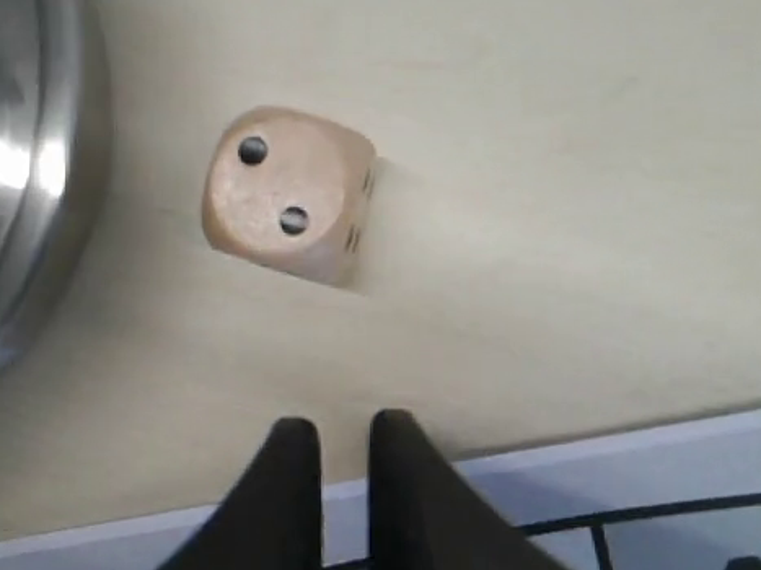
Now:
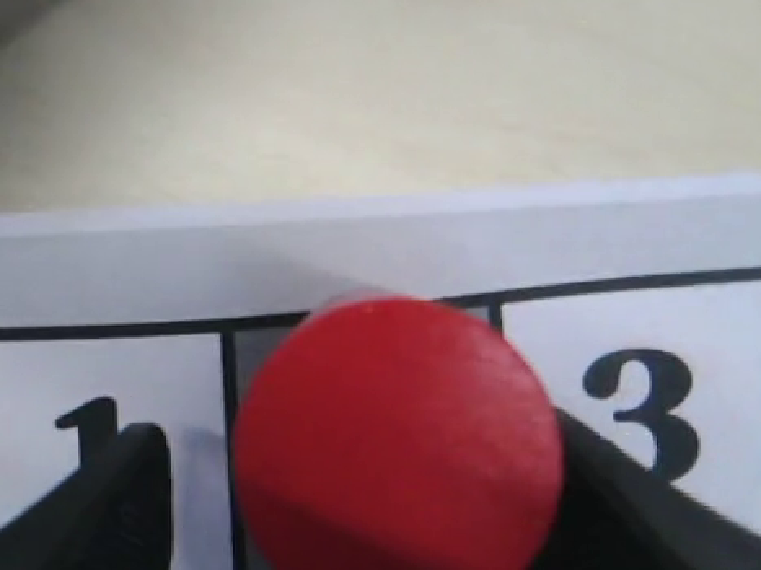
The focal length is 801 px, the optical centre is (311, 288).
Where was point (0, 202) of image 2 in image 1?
[6, 528]
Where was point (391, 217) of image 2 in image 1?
hidden
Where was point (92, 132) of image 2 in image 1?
[63, 469]
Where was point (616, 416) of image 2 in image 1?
out of view
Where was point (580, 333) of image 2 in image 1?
hidden
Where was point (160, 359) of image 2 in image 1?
out of view
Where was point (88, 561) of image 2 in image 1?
on the gripper
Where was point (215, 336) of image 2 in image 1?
out of view
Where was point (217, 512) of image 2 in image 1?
out of view
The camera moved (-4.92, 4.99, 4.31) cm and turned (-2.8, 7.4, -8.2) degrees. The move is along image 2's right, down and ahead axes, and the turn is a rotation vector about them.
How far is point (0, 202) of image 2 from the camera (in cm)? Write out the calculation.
Same point in image 1: (6, 528)
Lens distortion: small
Without the rotation = (6, 528) rotated by (2.8, -7.4, 8.2) degrees = (-145, 444)
Disparity in y = 444 - 202 = 242 px
Pixels from centre = 444 - 288 = 156 px
Depth = (focal length * move down - pixels from centre * move ahead) / disparity = (801 * 4.99 - 156 * 4.31) / 242 = (3996.99 - 672.36) / 242 = 3324.63 / 242 = 13.7 cm
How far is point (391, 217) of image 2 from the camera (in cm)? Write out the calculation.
Same point in image 1: hidden, so can't triangulate
Depth: about 13.8 cm
